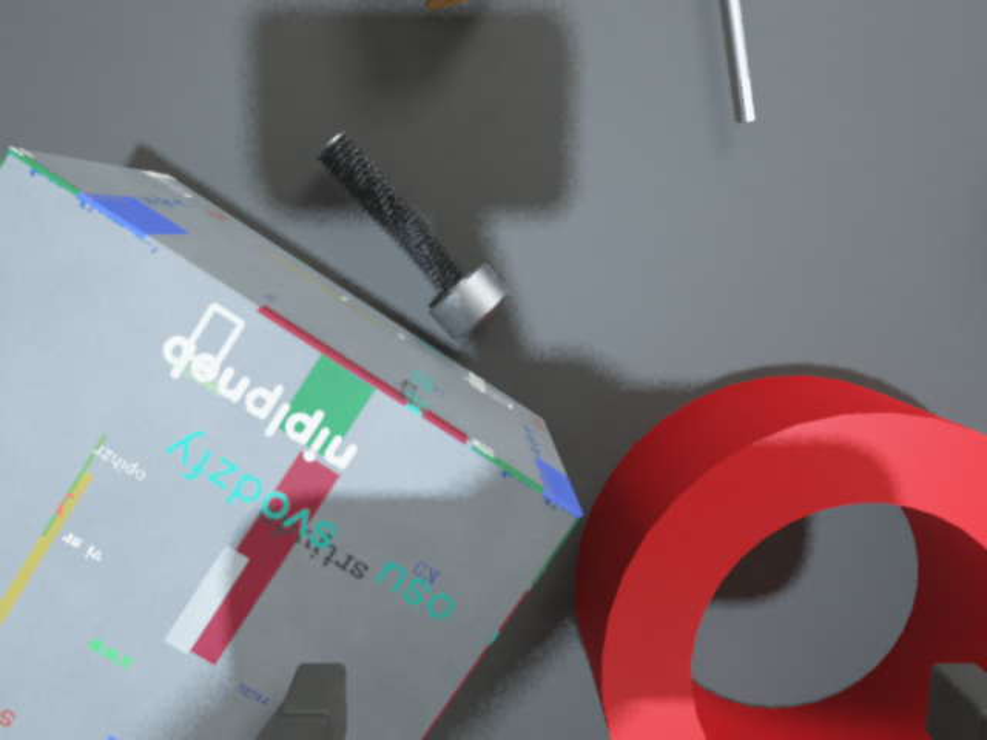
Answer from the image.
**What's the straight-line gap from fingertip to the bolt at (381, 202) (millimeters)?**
125mm

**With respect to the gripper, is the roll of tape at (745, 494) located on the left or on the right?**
Right

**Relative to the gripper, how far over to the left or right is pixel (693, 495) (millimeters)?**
Right by 19mm

